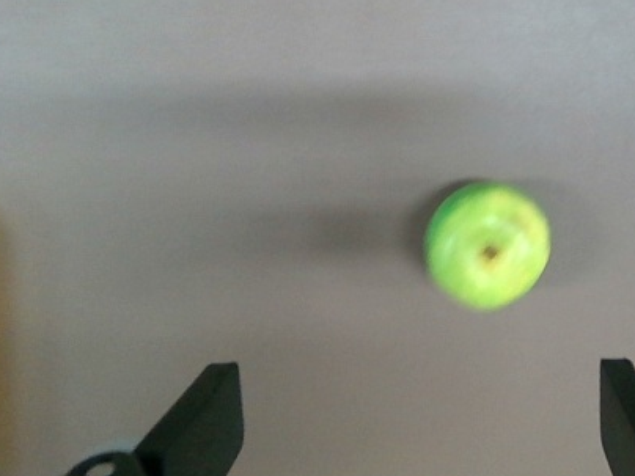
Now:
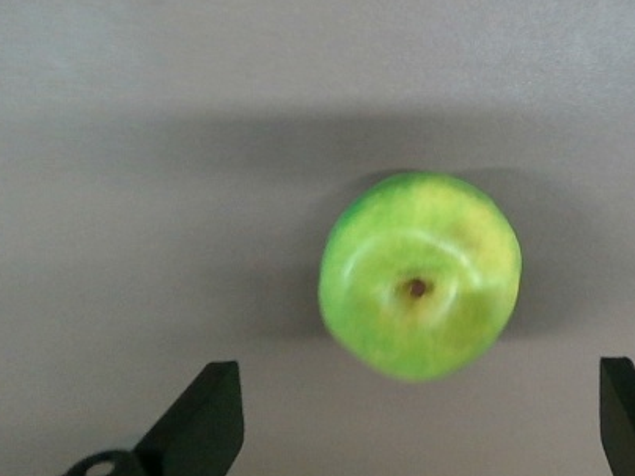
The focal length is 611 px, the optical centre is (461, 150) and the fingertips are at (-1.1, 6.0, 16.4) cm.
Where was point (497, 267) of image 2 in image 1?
[537, 241]
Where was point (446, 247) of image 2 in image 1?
[509, 229]
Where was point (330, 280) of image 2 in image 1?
[439, 247]
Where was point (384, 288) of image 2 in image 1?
[472, 252]
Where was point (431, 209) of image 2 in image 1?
[500, 206]
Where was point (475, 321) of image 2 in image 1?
[524, 272]
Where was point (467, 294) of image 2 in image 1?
[519, 258]
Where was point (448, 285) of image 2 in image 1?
[509, 251]
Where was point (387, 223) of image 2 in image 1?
[474, 215]
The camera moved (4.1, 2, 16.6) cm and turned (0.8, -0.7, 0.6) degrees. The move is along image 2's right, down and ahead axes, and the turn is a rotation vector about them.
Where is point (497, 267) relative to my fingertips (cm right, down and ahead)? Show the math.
Match in image 1: (537, 241)
Lens distortion: small
Corrected for the turn = (537, 241) rotated by (-0.8, 0.7, -0.6) degrees = (546, 249)
Shift in x = 546 − 497 = 49 px
Pixels from centre = 546 − 461 = 85 px
Depth = (focal length × move right − pixels from centre × move ahead) ÷ shift = (611 × 4.1 − 85 × 16.6) ÷ 49 = (2505.1 − 1411) ÷ 49 = 1094.1 ÷ 49 = 22.3 cm
Right of the camera = (x − centre x) × depth ÷ focal length = (497 − 461) × 22.3 ÷ 611 = 1.3 cm
Down from the camera = (y − centre y) × depth ÷ focal length = (267 − 150) × 22.3 ÷ 611 = 4.3 cm
Offset = (right, down, depth) − fingertips = (1.3, 4.3, 22.3) − (-1.1, 6.0, 16.4) = (2.4, -1.7, 5.9) cm
Would closing now pinch that exact spot? no
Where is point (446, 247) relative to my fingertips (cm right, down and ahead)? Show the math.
Match in image 1: (509, 229)
Lens distortion: small
Corrected for the turn = (509, 229) rotated by (-0.8, 0.7, -0.6) degrees = (517, 237)
Shift in x = 517 − 446 = 71 px
Pixels from centre = 517 − 461 = 56 px
Depth = (focal length × move right − pixels from centre × move ahead) ÷ shift = (611 × 4.1 − 56 × 16.6) ÷ 71 = (2505.1 − 929.6) ÷ 71 = 1575.5 ÷ 71 = 22.2 cm
Right of the camera = (x − centre x) × depth ÷ focal length = (446 − 461) × 22.2 ÷ 611 = -0.5 cm
Down from the camera = (y − centre y) × depth ÷ focal length = (247 − 150) × 22.2 ÷ 611 = 3.5 cm
Offset = (right, down, depth) − fingertips = (-0.5, 3.5, 22.2) − (-1.1, 6.0, 16.4) = (0.6, -2.5, 5.8) cm
Would closing now pinch that exact spot? no
